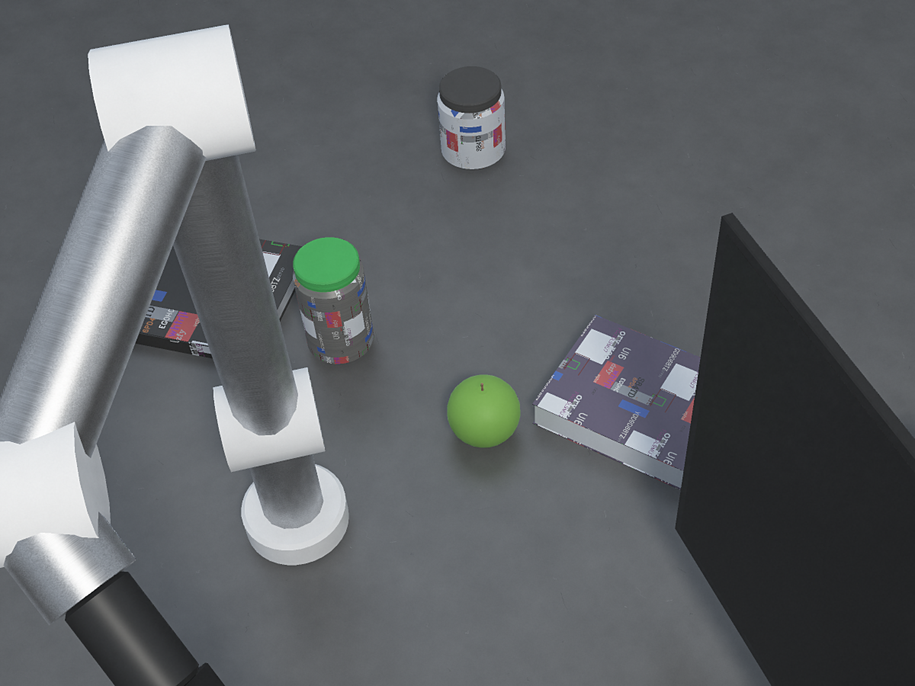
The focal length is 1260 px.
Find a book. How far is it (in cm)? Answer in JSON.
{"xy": [624, 399], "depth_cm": 127.9}
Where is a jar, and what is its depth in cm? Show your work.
Pixel: (471, 117)
Edges: (468, 66), (476, 169)
Span in the image = √((476 − 468)² + (169 − 66)²) = 103 px
Physical span ≈ 12.4 cm
Distance = focal length × physical span / span in the image = 1260 × 12.4 / 103 = 151.7 cm
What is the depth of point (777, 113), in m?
1.60
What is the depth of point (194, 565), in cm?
121.7
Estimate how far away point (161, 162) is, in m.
0.73
